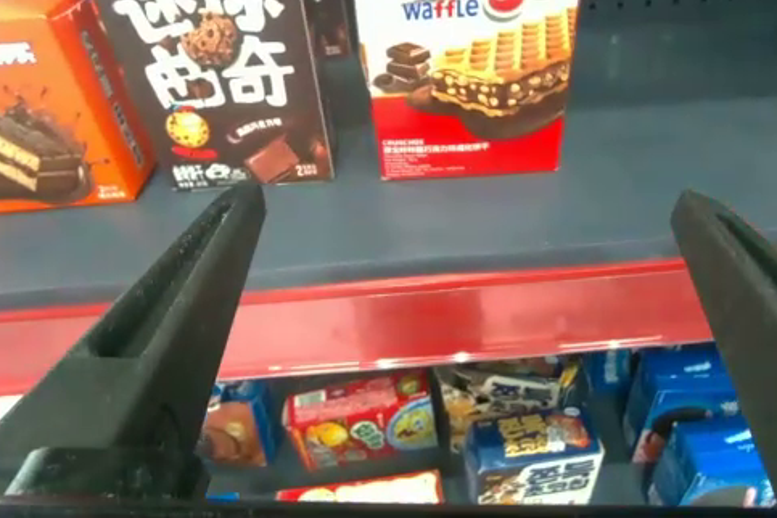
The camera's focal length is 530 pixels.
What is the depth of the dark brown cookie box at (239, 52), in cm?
23.6
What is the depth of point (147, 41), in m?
0.23
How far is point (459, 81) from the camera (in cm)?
24.8
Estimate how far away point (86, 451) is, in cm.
6.4
